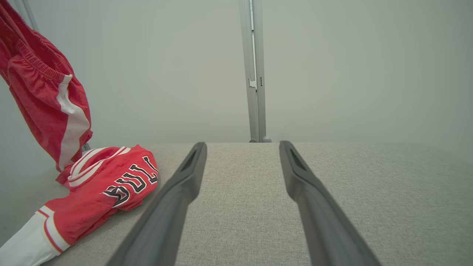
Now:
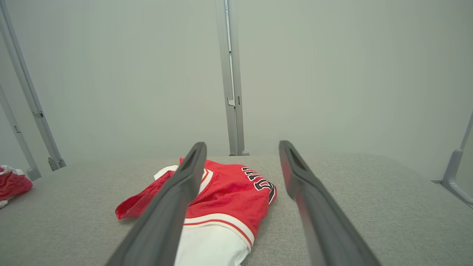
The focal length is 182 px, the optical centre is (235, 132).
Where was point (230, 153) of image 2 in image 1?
[250, 139]
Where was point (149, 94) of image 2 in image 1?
[167, 76]
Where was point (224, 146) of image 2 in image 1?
[244, 130]
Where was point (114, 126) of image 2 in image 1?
[133, 110]
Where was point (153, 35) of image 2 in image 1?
[169, 11]
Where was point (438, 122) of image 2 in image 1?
out of view
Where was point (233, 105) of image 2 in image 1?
[255, 88]
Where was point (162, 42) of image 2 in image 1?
[178, 18]
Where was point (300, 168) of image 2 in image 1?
on the gripper
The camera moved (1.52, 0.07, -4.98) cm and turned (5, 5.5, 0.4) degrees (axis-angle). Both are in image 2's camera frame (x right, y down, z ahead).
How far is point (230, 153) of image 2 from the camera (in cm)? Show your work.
In image 1: (250, 139)
Lens distortion: small
With the camera's turn undone = (250, 139) rotated by (-5, -5.5, -0.4) degrees = (233, 155)
Parallax in x = 233 - 230 = 3 px, too small to triangulate
Depth ≈ 88.1 cm
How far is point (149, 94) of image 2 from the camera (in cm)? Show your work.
In image 1: (167, 76)
Lens distortion: small
With the camera's turn undone = (167, 76) rotated by (-5, -5.5, -0.4) degrees = (148, 92)
Parallax in y = 92 - 94 = -2 px, too small to triangulate
Depth ≈ 83.1 cm
